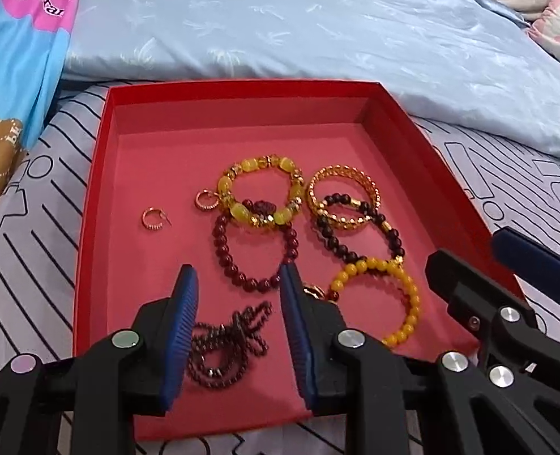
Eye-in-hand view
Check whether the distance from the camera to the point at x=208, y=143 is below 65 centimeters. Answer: Yes
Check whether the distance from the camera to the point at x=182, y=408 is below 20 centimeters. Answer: Yes
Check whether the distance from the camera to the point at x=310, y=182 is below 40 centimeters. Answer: Yes
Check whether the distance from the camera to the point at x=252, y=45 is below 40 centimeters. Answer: Yes
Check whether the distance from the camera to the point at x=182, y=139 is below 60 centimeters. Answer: Yes
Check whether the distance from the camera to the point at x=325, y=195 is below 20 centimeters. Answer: No
